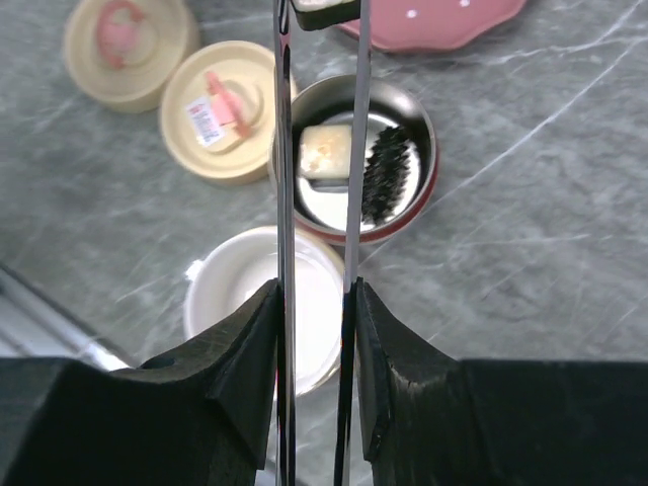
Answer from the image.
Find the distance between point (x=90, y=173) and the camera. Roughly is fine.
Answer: Approximately 35 centimeters.
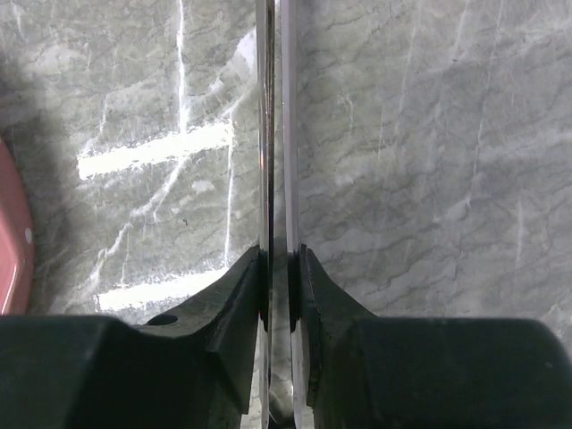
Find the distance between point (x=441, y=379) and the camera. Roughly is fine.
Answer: Approximately 3 centimeters.
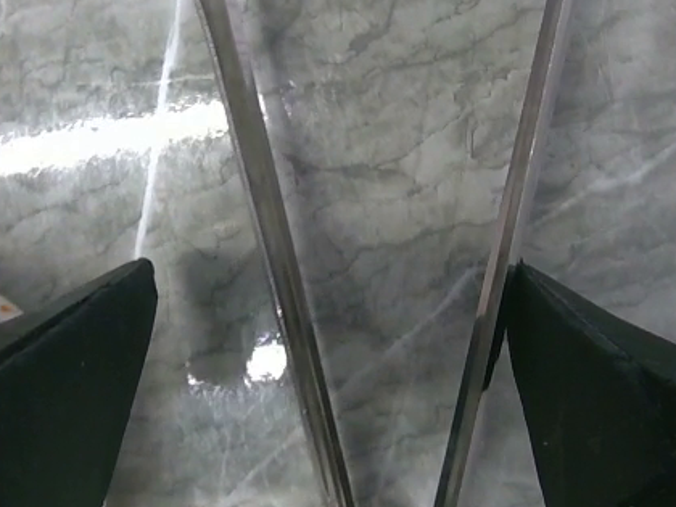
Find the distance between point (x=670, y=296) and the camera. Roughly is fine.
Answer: Approximately 15 centimeters.
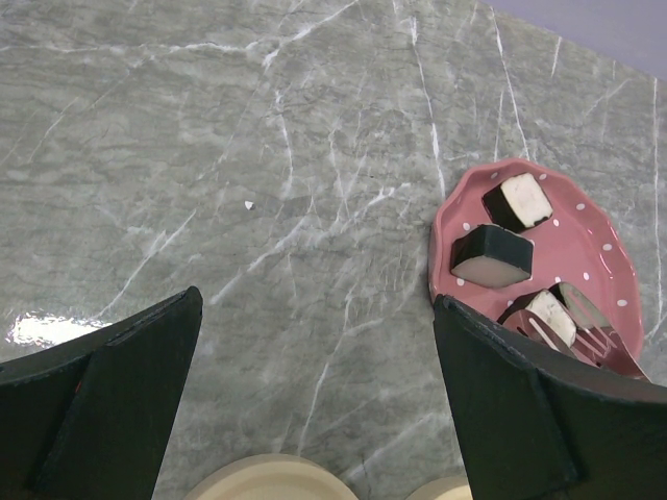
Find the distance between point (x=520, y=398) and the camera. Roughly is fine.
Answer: Approximately 8 centimeters.
